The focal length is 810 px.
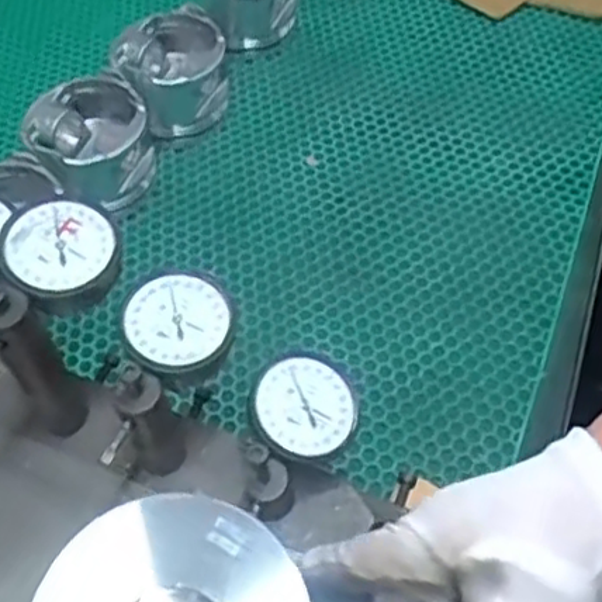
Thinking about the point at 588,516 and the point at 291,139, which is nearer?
the point at 588,516

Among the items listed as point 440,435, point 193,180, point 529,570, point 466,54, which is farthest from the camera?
point 466,54

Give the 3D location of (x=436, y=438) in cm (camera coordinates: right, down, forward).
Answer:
(9.4, 9.5, 58.7)

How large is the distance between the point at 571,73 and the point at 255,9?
0.356 metres

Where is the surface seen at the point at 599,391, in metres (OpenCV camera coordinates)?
(0.287, 0.086, 0.812)

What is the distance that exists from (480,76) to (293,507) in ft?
1.976

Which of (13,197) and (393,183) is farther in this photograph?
(393,183)

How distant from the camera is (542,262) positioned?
2.265ft

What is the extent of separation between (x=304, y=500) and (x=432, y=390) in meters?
0.215

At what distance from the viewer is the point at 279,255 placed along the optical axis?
687 millimetres

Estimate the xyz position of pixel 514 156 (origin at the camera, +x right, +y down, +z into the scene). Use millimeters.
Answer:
(204, -139, 782)

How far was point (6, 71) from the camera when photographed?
2.815ft

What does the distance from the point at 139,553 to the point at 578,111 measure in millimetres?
693

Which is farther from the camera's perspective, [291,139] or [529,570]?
[291,139]

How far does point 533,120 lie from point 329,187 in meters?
0.241

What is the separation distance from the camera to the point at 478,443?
0.585m

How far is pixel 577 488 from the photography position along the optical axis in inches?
12.70

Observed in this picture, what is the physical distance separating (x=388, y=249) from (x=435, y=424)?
165 millimetres

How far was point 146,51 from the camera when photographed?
75.0 cm

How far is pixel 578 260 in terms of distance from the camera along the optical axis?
0.692 metres

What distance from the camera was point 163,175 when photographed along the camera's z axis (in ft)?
2.435

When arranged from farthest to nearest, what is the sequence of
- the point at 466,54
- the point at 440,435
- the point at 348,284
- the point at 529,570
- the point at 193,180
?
the point at 466,54
the point at 193,180
the point at 348,284
the point at 440,435
the point at 529,570

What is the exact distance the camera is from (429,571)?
32.9 centimetres
